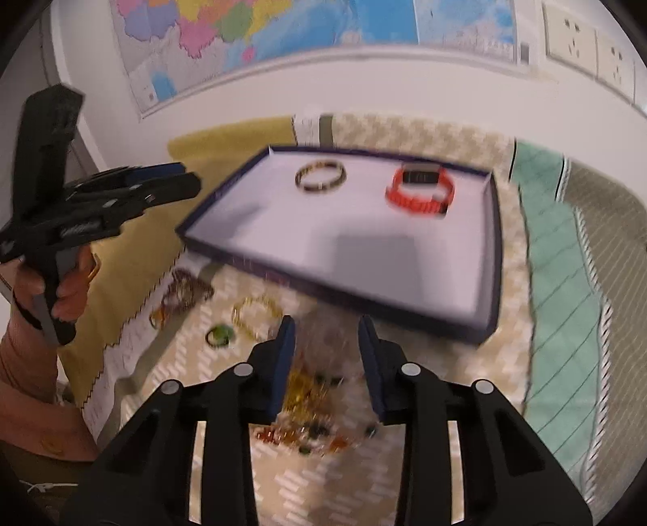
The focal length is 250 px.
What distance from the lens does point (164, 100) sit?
444mm

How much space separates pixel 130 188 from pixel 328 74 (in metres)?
0.323

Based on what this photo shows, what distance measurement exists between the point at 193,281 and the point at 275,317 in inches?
4.09

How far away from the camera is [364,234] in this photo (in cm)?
22.0

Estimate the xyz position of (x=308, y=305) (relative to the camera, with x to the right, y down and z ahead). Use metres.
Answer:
(-0.013, 0.034, 0.186)

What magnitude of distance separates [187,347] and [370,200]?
22.1 centimetres

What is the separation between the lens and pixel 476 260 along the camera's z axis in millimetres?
180

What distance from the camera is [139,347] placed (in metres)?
0.178

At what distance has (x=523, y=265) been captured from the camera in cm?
16.6

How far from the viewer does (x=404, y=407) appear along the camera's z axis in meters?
0.063

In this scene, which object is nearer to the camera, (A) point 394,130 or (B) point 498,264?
(B) point 498,264

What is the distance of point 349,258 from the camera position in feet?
0.672

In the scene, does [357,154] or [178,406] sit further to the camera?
[357,154]

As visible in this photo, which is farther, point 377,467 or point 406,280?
point 406,280

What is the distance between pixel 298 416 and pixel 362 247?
0.142 meters

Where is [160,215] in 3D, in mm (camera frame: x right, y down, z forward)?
(-263, -72, 328)

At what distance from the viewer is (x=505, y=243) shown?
18.5cm

